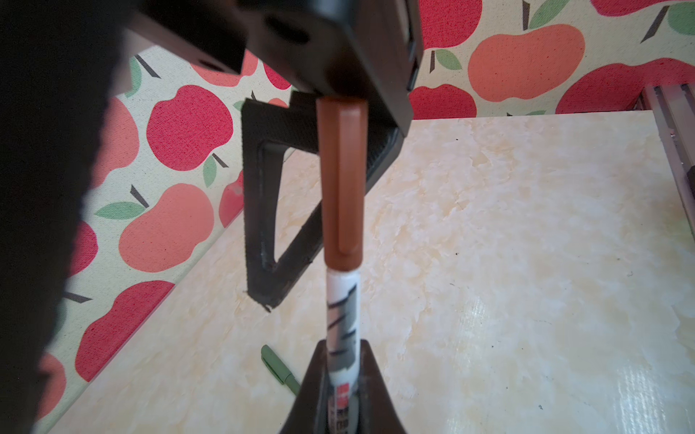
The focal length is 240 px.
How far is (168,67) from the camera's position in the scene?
0.482 meters

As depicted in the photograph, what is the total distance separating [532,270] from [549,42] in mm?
421

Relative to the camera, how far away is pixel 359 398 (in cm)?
7.1

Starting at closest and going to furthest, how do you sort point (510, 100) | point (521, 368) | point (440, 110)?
point (521, 368), point (510, 100), point (440, 110)

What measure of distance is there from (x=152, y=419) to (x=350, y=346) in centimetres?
43.6

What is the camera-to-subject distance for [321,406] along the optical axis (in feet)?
0.211

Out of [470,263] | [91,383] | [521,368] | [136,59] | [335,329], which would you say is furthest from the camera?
[136,59]

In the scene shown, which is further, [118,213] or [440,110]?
[440,110]

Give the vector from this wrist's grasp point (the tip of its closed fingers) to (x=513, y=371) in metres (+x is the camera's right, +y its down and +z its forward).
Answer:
(0.171, 0.099, 0.148)

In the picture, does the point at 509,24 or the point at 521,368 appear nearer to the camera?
the point at 521,368

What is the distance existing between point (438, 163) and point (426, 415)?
381 mm

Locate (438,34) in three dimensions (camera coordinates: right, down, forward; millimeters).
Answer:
(205, -359, 523)

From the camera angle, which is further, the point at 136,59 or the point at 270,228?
the point at 136,59

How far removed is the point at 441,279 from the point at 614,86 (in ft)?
1.625

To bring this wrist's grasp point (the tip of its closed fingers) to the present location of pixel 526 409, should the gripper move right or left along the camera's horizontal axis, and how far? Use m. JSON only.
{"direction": "right", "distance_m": 0.169}

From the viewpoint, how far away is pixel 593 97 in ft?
1.558

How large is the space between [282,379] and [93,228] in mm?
409

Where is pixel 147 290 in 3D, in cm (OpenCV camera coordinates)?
(-39.2, 14.8, 48.7)

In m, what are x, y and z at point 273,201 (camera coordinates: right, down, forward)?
(-0.025, -0.004, 0.087)

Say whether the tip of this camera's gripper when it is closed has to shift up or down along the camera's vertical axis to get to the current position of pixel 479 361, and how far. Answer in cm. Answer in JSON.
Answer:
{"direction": "down", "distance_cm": 9.7}

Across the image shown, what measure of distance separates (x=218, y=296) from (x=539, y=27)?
29.19 inches

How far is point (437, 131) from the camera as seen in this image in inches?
21.59

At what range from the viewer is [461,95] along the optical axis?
582 mm

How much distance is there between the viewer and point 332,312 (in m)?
0.065

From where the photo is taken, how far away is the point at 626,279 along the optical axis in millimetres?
263

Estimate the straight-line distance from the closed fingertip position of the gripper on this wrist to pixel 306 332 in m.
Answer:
0.272

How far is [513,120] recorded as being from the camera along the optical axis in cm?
49.0
